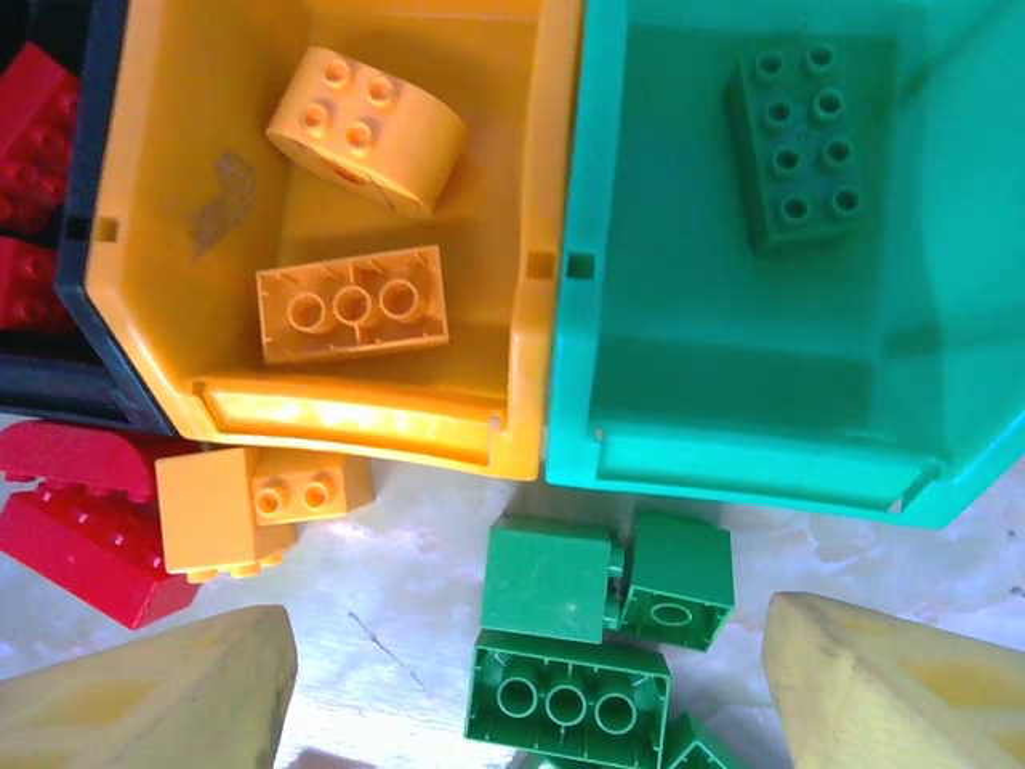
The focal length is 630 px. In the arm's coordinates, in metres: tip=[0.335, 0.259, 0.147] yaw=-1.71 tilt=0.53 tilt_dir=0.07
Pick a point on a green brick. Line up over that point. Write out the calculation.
Green brick: pixel (550, 588)
Going straight down, the gripper lands at: (567, 528)
Offset right in the image ≈ -0.006 m
Offset up in the image ≈ -0.018 m
Image right, in the arm's axes = (cos(yaw), sin(yaw)) = (cos(-1.71), sin(-1.71)) = (-0.139, -0.990)
Image up, in the arm's axes = (-sin(yaw), cos(yaw)) = (0.990, -0.139)
Move = offset right × image right + offset up × image up = -0.006 × (-0.139, -0.990) + (-0.018) × (0.990, -0.139) = (-0.017, 0.008) m
Goal = tip + move = (0.335, 0.259) + (-0.017, 0.008) = (0.318, 0.267) m
Distance to move = √((-0.017)² + 0.008²) = 0.019 m
Already lined up (within 0.02 m)? 0.019 < 0.02, so yes
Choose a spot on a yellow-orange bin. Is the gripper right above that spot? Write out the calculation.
Yellow-orange bin: pixel (204, 207)
Going straight down, the gripper lands at: (567, 528)
Offset right in the image ≈ -0.106 m
Offset up in the image ≈ 0.102 m
Image right, in the arm's axes = (cos(yaw), sin(yaw)) = (cos(-1.71), sin(-1.71)) = (-0.139, -0.990)
Image up, in the arm's axes = (-sin(yaw), cos(yaw)) = (0.990, -0.139)
Move = offset right × image right + offset up × image up = -0.106 × (-0.139, -0.990) + 0.102 × (0.990, -0.139) = (0.116, 0.091) m
Goal = tip + move = (0.335, 0.259) + (0.116, 0.091) = (0.451, 0.350) m
Distance to move = √(0.116² + 0.091²) = 0.147 m
Lined up (within 0.02 m)? 0.147 ≥ 0.02, so no
